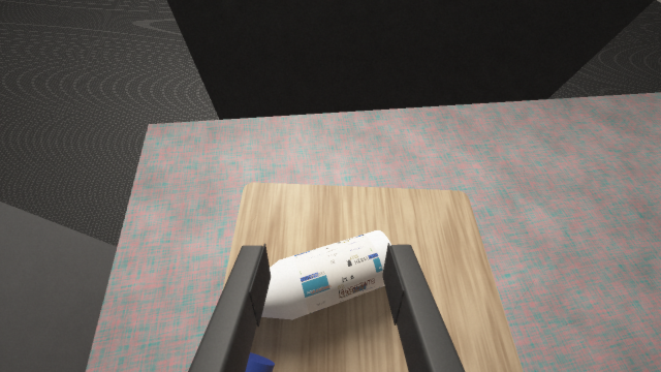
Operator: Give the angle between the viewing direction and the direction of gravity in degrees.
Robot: 30
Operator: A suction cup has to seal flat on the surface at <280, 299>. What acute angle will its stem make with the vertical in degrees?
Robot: 31
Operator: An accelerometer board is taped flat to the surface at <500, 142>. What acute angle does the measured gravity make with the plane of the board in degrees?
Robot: 90
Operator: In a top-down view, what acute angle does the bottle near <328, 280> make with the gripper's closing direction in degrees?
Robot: 18
